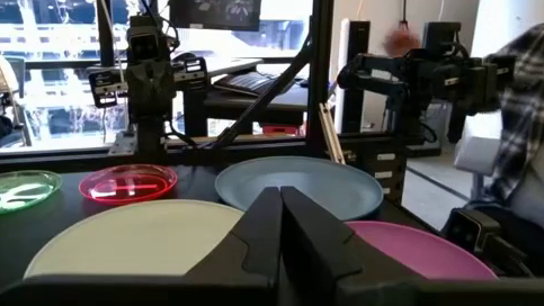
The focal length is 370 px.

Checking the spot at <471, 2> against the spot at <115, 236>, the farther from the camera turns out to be the spot at <471, 2>.
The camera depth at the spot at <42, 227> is 0.464 m.
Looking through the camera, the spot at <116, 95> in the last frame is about 0.549 m away.
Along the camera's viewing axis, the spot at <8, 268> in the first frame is 0.381 m out.
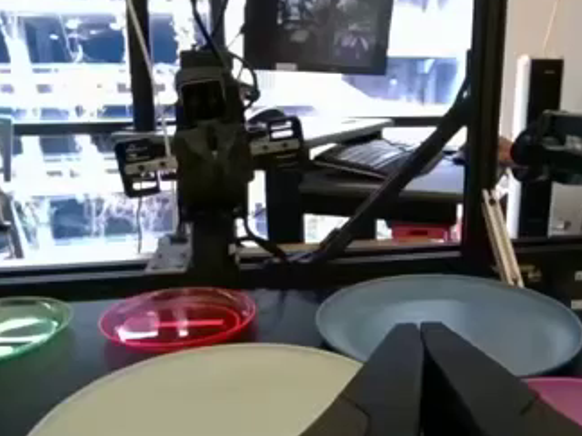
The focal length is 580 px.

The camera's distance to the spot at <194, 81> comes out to 0.601 m.
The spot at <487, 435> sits 0.062 m from the camera.
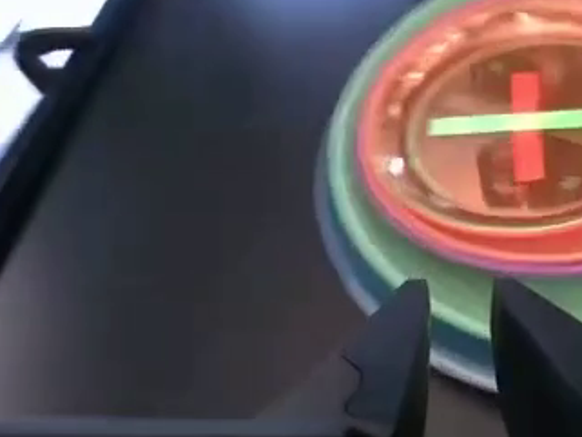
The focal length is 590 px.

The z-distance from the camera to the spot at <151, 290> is 0.352 m.
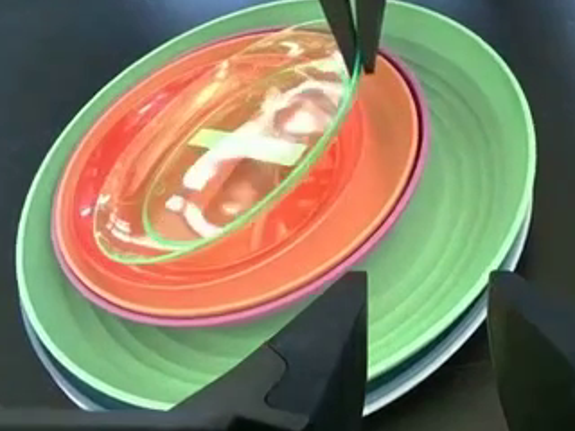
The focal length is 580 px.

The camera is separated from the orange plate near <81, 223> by 0.304 m.
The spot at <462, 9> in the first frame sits 3.593 m from the camera.
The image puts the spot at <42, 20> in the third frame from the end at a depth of 2.993 m.
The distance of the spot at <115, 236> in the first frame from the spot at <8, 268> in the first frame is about 0.115 m.
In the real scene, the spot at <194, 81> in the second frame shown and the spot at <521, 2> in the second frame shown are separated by 3.076 m, point to point.
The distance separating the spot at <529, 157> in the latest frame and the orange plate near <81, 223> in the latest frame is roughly 0.216 m.
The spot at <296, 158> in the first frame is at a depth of 0.728 m.
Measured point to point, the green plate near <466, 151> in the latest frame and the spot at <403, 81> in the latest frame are 0.049 m apart.
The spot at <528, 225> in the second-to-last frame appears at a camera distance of 0.226 m.
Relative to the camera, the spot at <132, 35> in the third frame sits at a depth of 0.562 m.
